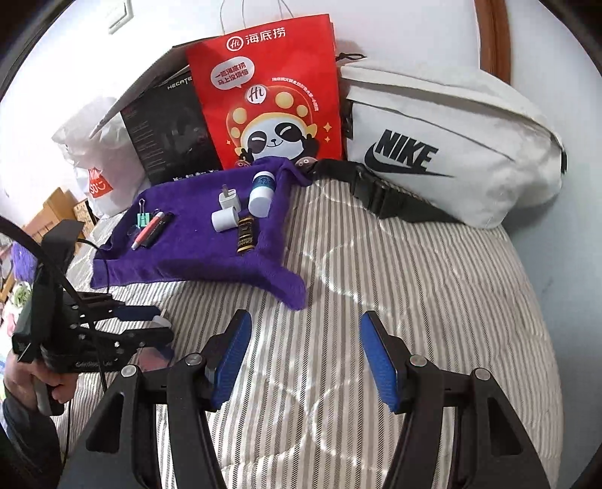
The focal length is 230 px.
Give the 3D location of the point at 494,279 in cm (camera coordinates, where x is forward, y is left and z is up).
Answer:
(20.1, -21.9, -2.9)

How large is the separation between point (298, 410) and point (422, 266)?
0.625ft

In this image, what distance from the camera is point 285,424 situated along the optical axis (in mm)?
148

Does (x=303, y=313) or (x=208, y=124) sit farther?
(x=208, y=124)

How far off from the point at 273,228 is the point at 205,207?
175 mm

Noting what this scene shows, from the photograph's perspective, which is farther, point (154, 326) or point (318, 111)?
point (318, 111)

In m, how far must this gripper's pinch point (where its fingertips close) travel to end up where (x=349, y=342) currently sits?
0.08

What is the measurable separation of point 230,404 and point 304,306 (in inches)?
4.61

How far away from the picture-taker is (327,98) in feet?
0.95

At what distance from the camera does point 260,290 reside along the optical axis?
238 mm

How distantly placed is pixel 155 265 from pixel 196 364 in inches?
8.94

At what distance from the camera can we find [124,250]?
32.4 cm

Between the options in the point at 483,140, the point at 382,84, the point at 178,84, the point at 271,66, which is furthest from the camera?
the point at 178,84

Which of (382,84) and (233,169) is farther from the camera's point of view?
(233,169)

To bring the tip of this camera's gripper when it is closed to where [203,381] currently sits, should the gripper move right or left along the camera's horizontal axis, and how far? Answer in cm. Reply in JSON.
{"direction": "left", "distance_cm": 3.7}

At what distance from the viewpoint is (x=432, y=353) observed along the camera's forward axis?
0.552ft

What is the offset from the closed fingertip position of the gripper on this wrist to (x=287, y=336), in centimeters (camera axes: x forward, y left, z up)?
(7.3, 1.8, -3.8)

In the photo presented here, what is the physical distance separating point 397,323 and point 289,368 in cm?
10.5

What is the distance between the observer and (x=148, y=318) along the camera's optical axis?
21.8 centimetres

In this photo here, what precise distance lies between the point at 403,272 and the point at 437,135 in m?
0.17

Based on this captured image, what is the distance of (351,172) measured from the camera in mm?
340

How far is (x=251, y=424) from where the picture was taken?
150 millimetres

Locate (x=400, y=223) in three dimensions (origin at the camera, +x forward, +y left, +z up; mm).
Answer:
(280, -123, 41)

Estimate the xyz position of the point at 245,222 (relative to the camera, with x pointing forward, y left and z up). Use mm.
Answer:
(298, 80, 44)

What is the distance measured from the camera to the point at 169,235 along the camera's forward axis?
0.33 metres

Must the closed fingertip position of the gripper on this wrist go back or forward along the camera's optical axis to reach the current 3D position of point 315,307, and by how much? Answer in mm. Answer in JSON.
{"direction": "forward", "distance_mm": 89}

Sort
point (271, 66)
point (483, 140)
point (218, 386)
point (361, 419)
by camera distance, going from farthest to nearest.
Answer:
point (271, 66)
point (483, 140)
point (361, 419)
point (218, 386)
